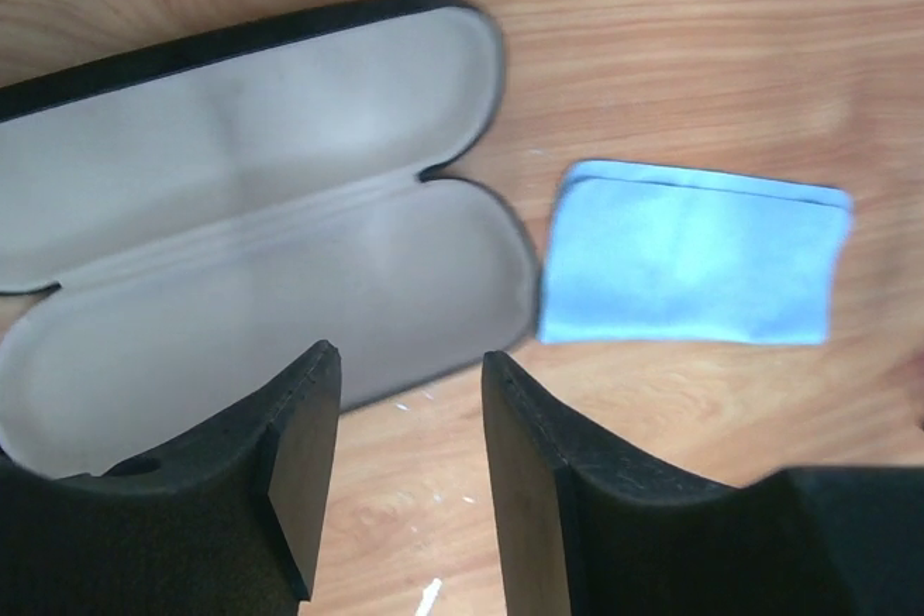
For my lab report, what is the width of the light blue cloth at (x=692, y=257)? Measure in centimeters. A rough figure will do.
7cm
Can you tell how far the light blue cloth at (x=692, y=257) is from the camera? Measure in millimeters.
242mm
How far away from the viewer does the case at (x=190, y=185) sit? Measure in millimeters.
184mm
